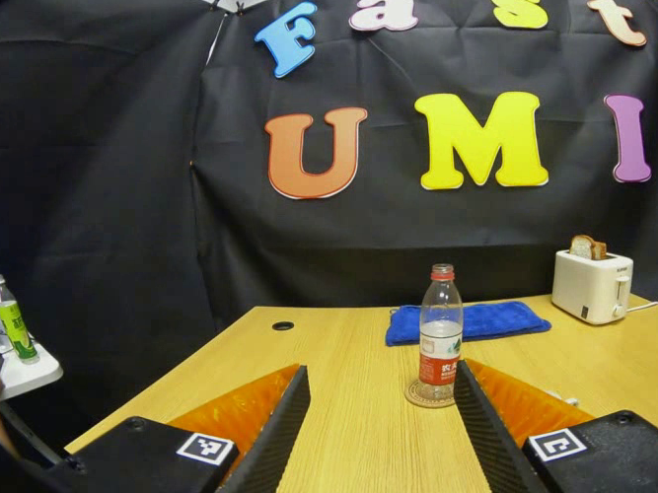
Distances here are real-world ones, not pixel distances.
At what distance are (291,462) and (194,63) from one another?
1186mm

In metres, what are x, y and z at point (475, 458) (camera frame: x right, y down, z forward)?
(0.138, 0.258, 0.233)

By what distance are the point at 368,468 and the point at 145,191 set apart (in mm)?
867

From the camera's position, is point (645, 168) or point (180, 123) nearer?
point (645, 168)

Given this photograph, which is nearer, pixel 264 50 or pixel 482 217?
pixel 482 217

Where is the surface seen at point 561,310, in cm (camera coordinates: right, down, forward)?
(54.1, 17.8, 58.3)

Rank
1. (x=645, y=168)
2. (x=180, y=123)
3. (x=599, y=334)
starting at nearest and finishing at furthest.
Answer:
(x=599, y=334)
(x=645, y=168)
(x=180, y=123)

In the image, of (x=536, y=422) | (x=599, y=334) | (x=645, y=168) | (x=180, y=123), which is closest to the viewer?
(x=536, y=422)

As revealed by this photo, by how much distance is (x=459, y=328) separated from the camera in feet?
1.192

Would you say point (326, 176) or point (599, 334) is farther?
point (326, 176)

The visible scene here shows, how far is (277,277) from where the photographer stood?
0.893m

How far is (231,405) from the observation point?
10.6cm

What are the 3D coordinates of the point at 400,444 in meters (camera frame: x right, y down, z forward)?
(0.068, 0.257, 0.288)

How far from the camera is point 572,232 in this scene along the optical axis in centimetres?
62.9

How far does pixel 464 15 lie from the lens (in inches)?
25.43

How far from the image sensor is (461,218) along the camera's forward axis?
729 mm

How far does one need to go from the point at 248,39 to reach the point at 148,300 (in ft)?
3.342

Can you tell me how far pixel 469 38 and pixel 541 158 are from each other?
458 mm

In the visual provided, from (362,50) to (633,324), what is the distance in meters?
1.087

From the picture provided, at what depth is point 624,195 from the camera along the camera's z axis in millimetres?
550

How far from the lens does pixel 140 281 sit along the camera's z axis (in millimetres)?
760

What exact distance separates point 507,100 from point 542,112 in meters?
0.101

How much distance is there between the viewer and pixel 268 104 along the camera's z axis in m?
0.867
